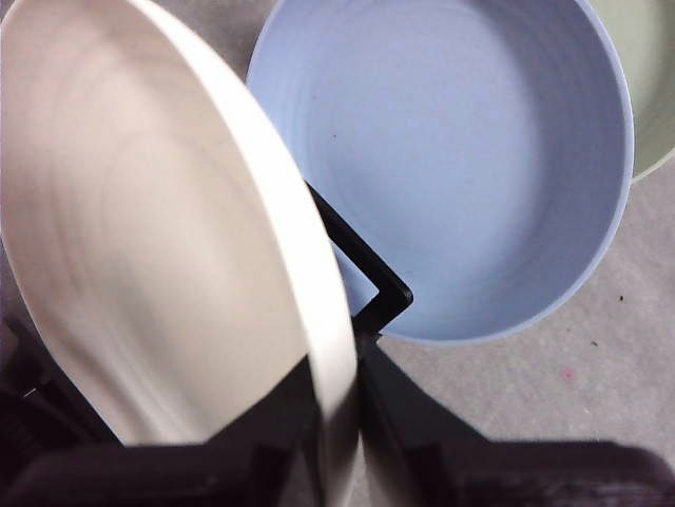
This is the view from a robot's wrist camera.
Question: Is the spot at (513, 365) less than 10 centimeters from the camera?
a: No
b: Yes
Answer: a

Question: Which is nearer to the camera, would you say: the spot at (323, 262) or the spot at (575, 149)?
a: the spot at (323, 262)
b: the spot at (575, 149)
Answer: a

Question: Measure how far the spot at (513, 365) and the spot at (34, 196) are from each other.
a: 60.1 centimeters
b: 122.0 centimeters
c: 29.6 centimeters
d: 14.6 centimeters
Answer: c

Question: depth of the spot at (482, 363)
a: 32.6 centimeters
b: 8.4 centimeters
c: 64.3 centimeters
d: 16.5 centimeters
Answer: a

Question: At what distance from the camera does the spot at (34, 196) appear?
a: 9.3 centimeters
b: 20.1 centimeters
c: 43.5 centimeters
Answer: b

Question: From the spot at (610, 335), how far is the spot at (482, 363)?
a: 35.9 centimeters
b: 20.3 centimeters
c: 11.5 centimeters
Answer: c

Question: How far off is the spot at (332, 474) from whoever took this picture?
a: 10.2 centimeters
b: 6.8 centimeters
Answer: a

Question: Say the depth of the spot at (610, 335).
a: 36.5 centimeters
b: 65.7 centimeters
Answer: a

